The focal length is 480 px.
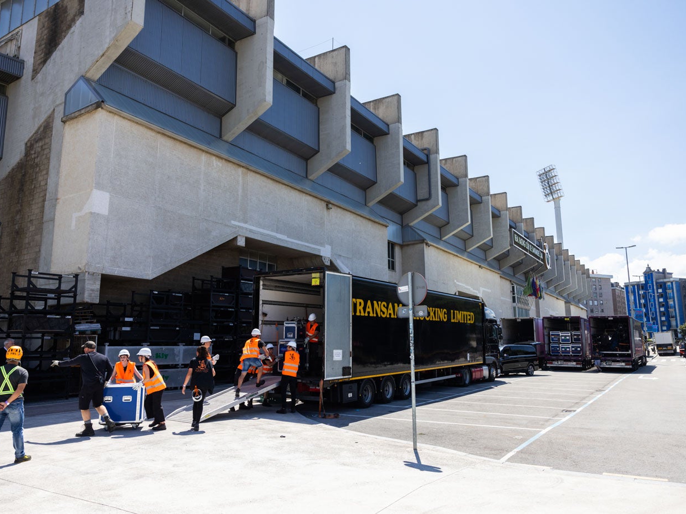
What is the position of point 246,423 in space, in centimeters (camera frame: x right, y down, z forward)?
(-205, 357, 1030)

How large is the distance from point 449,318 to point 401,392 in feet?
12.8

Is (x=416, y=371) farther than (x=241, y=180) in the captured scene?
No

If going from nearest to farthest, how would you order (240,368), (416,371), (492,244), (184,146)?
(240,368), (416,371), (184,146), (492,244)

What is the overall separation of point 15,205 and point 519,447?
19.3 meters

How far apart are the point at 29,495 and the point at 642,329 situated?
142ft

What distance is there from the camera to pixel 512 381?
2210 cm

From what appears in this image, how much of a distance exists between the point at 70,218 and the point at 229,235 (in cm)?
580

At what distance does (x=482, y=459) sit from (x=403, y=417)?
4.32 meters

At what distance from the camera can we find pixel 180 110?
64.5 feet

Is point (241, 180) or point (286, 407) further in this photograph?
point (241, 180)

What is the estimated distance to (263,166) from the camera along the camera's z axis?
2212 cm

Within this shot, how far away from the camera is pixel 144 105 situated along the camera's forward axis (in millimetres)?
18169

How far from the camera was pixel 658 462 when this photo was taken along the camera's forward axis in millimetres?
7155

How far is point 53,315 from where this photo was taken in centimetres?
1401

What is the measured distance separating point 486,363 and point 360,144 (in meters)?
15.5

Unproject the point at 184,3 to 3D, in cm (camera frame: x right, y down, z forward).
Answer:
(-644, -1032, 1962)

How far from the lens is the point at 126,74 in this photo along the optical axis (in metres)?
17.9

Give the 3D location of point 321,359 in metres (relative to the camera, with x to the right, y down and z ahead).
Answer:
(-0.55, 2.61, 12.17)

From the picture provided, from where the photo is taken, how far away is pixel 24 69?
20174mm

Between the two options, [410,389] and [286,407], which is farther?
[410,389]

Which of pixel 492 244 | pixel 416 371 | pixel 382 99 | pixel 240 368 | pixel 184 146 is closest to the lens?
pixel 240 368

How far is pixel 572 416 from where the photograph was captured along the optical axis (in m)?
11.5
